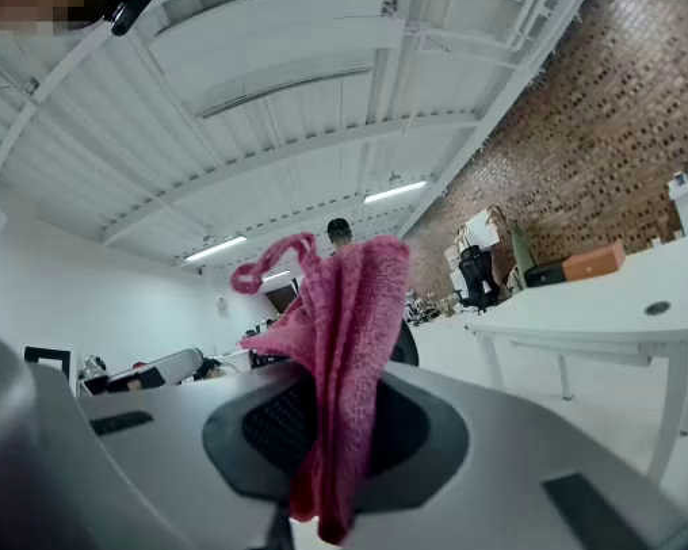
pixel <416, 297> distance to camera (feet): 22.8
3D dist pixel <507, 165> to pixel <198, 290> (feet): 20.2
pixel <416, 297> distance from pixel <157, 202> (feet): 23.7
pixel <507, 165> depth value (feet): 7.0
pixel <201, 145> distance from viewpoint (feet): 5.2
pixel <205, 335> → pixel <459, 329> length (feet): 15.8
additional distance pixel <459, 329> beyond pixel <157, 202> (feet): 3.6
